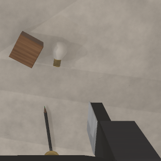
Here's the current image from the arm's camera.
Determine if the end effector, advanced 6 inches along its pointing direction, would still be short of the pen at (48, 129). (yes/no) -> yes
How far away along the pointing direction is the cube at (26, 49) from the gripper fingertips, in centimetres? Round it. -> Approximately 29 centimetres.
